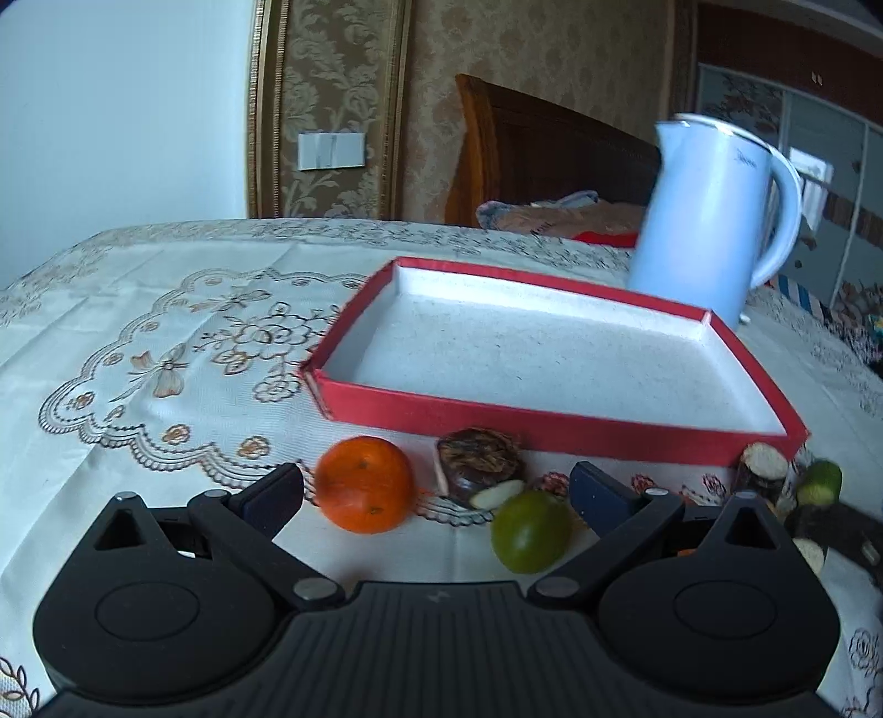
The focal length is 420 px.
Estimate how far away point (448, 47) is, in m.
0.973
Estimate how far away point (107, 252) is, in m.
0.471
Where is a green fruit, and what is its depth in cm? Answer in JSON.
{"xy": [529, 529], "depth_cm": 14.8}
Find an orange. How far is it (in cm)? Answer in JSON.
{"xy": [366, 485], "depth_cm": 15.8}
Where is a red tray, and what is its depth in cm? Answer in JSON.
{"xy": [558, 427], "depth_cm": 20.4}
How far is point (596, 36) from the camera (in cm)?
134.4
